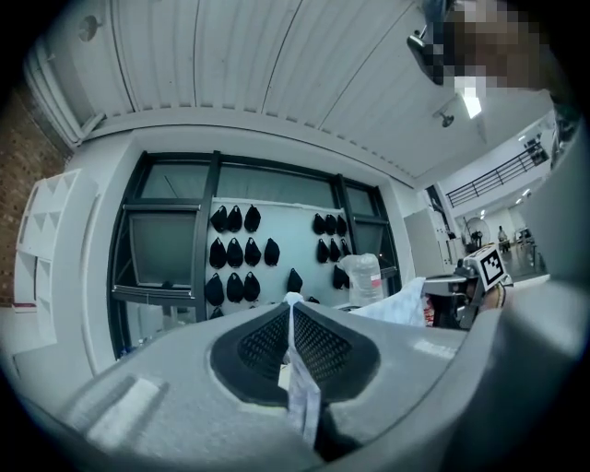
Input: Measure the straight-line distance from the spot at pixel <404, 234> to the spot at pixel <322, 238>. Use m.
Output: roughly 1.42 metres
Input: Tell me how far it is between the spot at pixel <330, 234> and the spot at pixel <363, 241>. Use m.
Output: roughly 0.64 metres
Input: Estimate the distance from the camera to the spot at pixel <330, 234>. Use m.
Output: roughly 1.67 metres
Input: How much deeper does the spot at pixel <323, 202> sit in the image than the spot at pixel <322, 238>? Use m.
Output: roughly 0.29 metres
Input: How far away from the viewer does the spot at pixel <363, 241> sit? Use m.
Output: roughly 1.90 metres
Input: Is the spot at pixel <404, 234> less than 3.1 metres out from the lens?
Output: yes
Input: Checking: how far is the spot at pixel <285, 268> from my camera right now? Use m.
Output: roughly 1.37 metres
